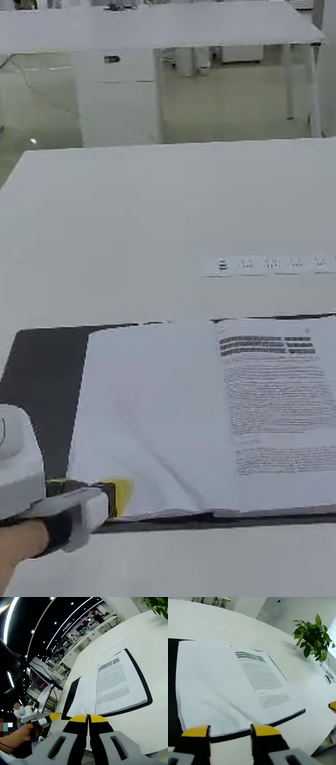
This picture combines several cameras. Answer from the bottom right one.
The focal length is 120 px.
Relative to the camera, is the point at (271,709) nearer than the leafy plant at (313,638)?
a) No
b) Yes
b
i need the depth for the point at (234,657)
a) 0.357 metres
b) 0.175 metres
a
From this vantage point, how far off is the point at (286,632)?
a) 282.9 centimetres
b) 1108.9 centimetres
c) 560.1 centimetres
a
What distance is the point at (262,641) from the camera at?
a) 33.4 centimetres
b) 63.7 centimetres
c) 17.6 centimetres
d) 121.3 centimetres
b
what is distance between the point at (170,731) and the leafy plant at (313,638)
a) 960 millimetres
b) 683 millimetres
a
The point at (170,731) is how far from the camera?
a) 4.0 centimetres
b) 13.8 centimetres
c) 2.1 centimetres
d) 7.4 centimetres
b
